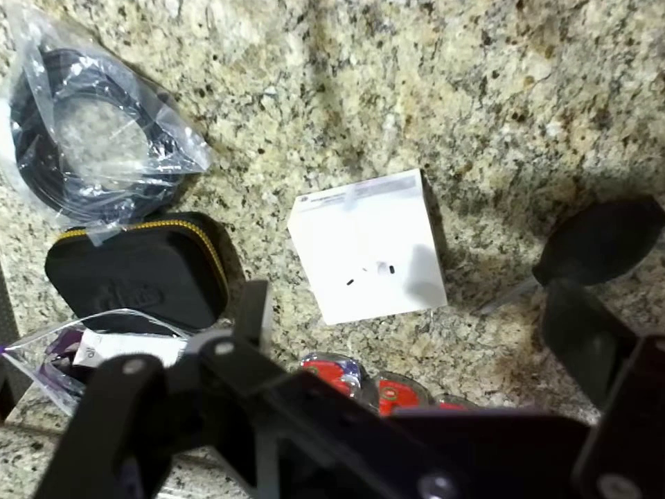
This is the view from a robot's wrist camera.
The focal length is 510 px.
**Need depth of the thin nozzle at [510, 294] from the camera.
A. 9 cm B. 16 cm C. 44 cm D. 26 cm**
C

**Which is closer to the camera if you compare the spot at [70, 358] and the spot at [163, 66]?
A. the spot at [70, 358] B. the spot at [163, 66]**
B

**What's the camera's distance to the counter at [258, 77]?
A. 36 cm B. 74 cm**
A

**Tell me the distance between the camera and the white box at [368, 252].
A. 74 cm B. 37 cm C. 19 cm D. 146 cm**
B

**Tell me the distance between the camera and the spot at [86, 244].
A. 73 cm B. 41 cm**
B

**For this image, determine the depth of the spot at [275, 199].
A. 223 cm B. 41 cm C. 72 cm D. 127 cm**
B

